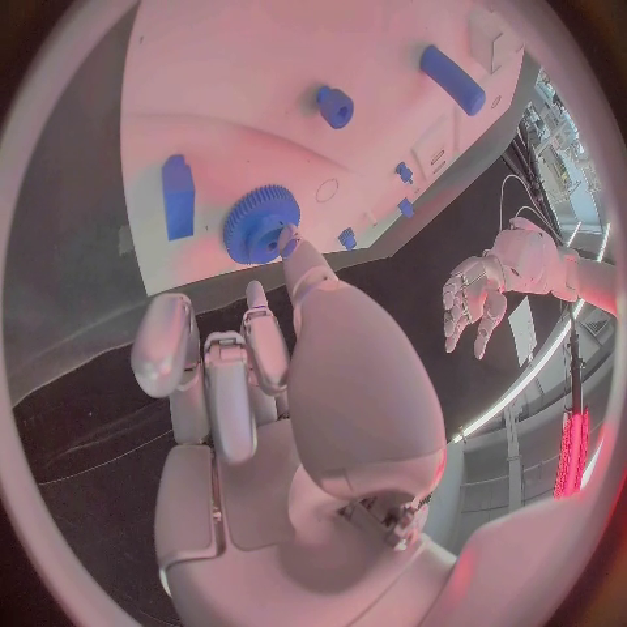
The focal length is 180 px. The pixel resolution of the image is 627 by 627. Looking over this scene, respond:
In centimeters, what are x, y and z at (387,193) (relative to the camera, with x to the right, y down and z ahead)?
(11.0, -13.1, 20.5)

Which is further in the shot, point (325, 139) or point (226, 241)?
point (226, 241)

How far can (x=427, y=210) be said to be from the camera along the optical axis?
405 mm

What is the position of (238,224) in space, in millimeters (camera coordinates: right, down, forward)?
(-44, -46, 103)

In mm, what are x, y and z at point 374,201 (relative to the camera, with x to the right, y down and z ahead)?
(89, -119, 206)

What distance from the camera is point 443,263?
2.679 ft

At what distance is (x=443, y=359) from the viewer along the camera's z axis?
832mm

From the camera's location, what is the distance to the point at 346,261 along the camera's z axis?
1.294ft

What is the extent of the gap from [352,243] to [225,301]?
7.22 inches

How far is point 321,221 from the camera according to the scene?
0.600 feet

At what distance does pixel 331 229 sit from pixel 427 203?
32.3 cm

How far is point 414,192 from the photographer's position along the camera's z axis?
0.799 feet

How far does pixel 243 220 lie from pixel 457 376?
1.213 metres

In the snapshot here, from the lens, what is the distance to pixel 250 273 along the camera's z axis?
195 millimetres

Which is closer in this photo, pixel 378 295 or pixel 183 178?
pixel 183 178

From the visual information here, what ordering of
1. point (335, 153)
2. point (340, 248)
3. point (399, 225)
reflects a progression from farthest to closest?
point (399, 225) → point (340, 248) → point (335, 153)

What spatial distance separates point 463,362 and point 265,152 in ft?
3.966

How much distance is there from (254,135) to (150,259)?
0.090 metres

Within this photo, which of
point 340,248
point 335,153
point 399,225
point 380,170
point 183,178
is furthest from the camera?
point 399,225

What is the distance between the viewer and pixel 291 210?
12.2 centimetres

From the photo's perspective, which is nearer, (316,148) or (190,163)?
(190,163)

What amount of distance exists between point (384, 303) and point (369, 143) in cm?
97.1

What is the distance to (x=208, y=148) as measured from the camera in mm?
62
